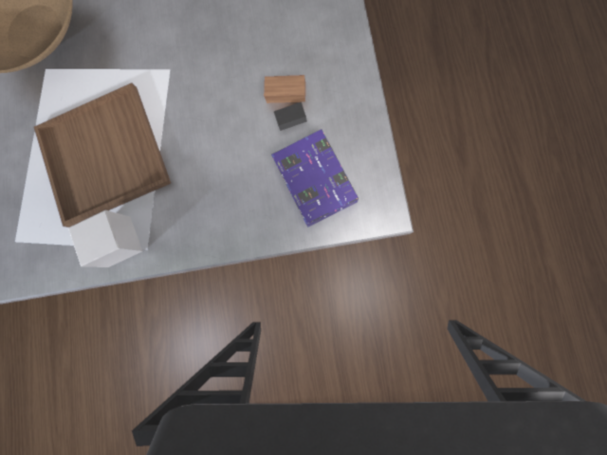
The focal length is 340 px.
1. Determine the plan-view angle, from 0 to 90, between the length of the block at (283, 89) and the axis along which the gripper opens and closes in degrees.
2 deg
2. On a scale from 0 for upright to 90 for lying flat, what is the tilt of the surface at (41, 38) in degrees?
90 deg
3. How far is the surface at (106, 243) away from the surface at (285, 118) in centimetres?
28 cm
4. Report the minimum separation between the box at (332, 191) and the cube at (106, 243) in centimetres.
22 cm
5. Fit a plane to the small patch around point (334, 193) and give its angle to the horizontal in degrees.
0 deg
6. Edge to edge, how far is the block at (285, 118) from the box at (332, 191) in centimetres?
3 cm
